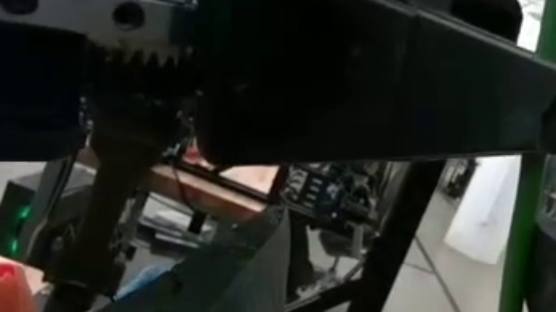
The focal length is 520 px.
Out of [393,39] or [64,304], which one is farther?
[64,304]

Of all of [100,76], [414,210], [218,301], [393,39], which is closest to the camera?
[218,301]

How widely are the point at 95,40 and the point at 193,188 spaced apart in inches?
64.03

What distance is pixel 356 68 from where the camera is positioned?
99mm

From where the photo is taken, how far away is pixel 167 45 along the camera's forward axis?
0.369 ft

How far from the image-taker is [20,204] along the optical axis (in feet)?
6.88

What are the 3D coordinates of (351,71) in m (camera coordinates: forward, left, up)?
(0.100, -0.015, 0.017)

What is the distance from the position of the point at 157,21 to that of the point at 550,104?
0.08 m

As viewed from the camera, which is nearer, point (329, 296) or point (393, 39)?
point (393, 39)

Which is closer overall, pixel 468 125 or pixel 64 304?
pixel 468 125

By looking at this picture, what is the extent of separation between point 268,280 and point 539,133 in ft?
0.18

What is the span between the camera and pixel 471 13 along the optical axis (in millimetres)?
161

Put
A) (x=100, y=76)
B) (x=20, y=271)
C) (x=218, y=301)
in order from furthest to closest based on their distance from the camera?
(x=20, y=271), (x=100, y=76), (x=218, y=301)

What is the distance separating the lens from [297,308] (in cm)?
68.0

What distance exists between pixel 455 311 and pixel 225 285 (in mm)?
4289

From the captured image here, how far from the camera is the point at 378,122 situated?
9.8 centimetres

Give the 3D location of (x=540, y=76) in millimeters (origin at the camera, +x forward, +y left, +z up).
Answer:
(84, -46, 14)

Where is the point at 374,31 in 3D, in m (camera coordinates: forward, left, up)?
(0.096, -0.018, 0.024)

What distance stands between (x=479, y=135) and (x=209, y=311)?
0.178 feet

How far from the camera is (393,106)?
0.315 ft

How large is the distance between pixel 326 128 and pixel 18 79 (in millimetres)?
60

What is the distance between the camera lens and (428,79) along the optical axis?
0.303ft

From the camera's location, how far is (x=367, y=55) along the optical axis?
97 mm
